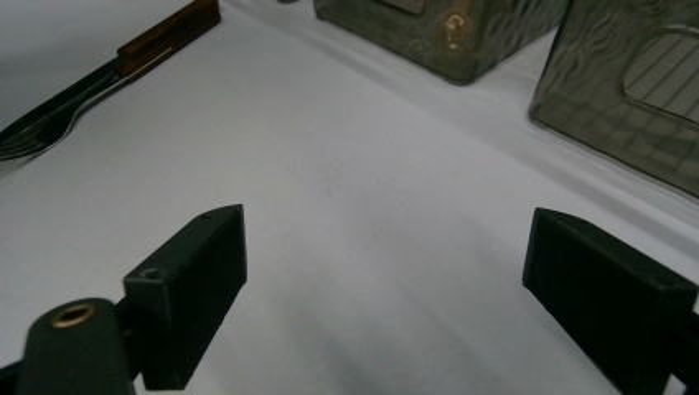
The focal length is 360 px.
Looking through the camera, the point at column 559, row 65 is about 6.5in away.
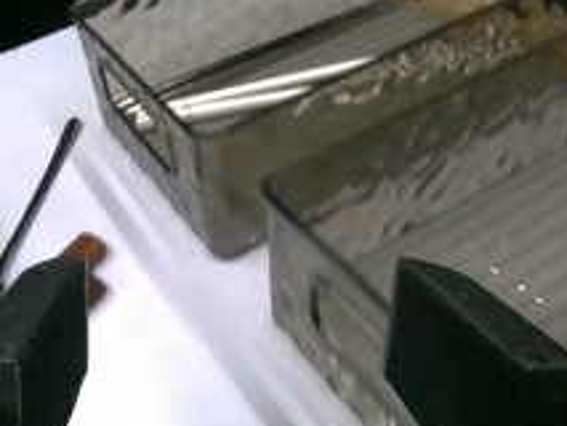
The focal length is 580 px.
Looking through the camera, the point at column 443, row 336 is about 3.5in away.
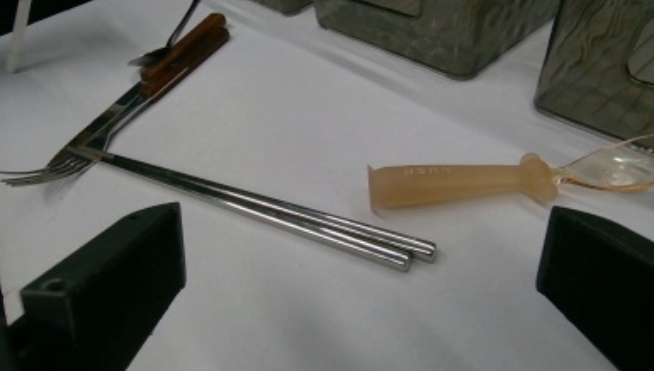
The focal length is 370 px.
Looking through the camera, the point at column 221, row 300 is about 6.1in away.
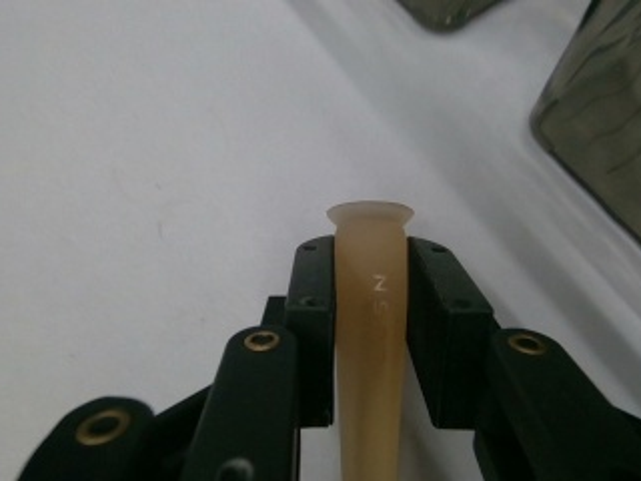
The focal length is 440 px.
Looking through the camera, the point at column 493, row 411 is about 2.7in away.
